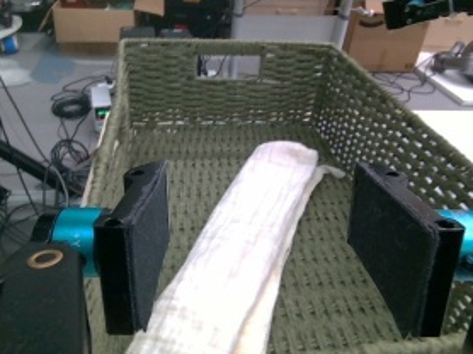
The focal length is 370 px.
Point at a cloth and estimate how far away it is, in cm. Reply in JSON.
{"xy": [264, 198], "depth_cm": 36.2}
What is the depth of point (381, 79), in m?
2.444
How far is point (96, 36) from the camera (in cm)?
237.4
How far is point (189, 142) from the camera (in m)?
0.464
